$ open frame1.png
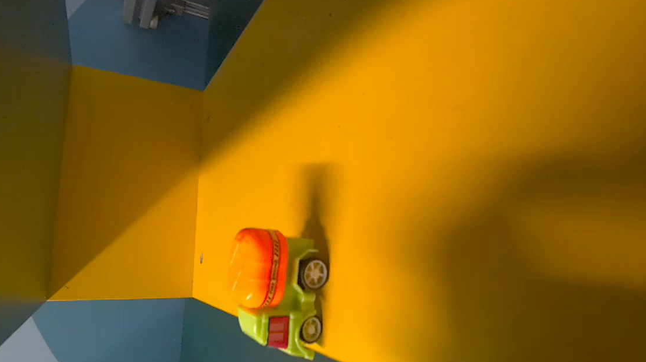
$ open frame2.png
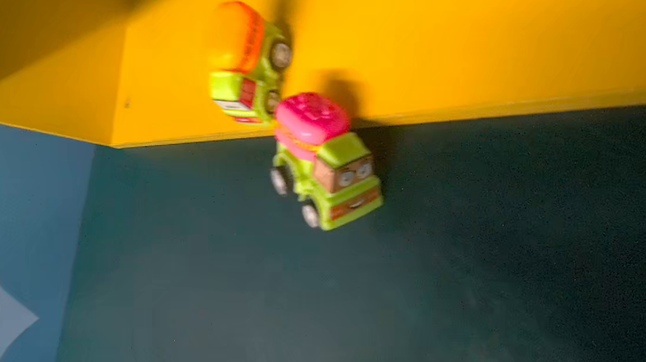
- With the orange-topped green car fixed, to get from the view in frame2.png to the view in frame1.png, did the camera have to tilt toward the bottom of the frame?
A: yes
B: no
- B
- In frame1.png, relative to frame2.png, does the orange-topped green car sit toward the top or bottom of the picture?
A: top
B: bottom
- B
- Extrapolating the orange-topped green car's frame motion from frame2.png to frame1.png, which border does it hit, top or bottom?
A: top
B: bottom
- B
